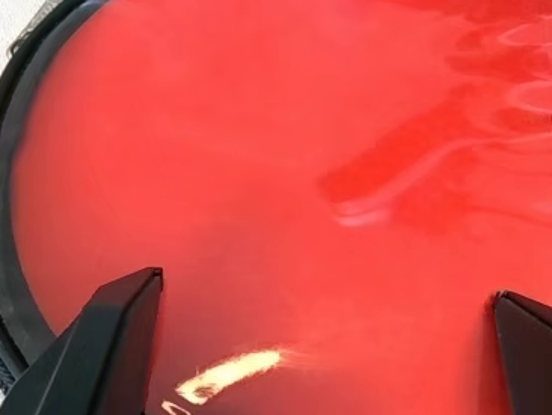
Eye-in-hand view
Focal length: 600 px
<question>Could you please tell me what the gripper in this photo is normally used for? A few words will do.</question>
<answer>Grasping and holding objects</answer>
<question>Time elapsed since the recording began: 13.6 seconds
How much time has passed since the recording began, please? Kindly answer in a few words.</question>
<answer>13.6 seconds</answer>
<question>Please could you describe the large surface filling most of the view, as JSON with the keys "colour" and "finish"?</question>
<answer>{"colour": "red", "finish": "glossy"}</answer>
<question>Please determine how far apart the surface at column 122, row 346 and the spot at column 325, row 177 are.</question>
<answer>0.072 metres</answer>
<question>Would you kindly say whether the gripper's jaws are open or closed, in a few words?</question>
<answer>Open</answer>
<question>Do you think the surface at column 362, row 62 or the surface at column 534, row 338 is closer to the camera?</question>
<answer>the surface at column 534, row 338</answer>
